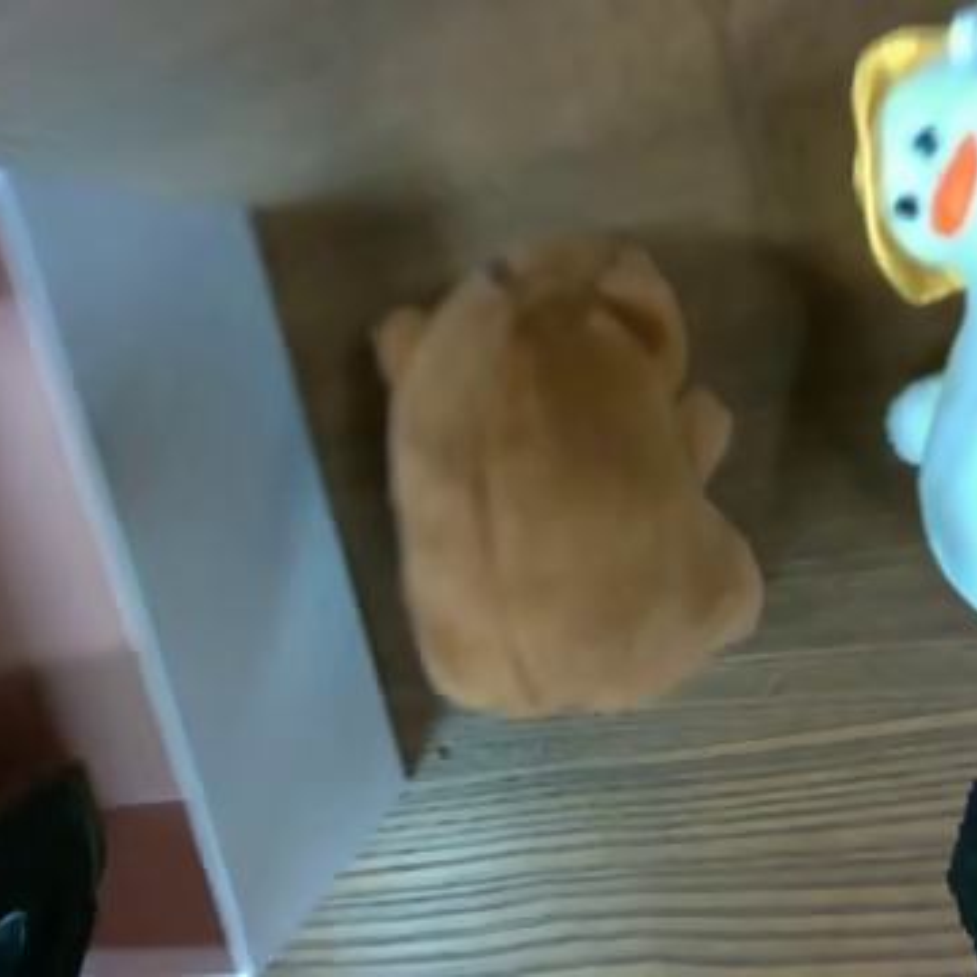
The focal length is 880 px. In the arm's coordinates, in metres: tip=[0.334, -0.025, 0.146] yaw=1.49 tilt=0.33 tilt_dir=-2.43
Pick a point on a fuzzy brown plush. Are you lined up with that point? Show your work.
Fuzzy brown plush: at (565, 489)
Going straight down, the gripper lands at: (650, 573)
Gap right in the picture ≈ -0.016 m
Gap up in the picture ≈ 0.019 m
Picture right, in the arm's axes = (cos(yaw), sin(yaw)) = (cos(1.49), sin(1.49)) = (0.081, 0.997)
Picture up, in the arm's axes = (-sin(yaw), cos(yaw)) = (-0.997, 0.081)
Move = gap right × picture right + gap up × picture up = -0.016 × (0.081, 0.997) + 0.019 × (-0.997, 0.081) = (-0.020, -0.014) m
New position = tip + move = (0.334, -0.025) + (-0.020, -0.014) = (0.314, -0.039) m
Length of the move = √((-0.020)² + (-0.014)²) = 0.024 m
Lined up (within 0.02 m)? 0.024 ≥ 0.02, so no
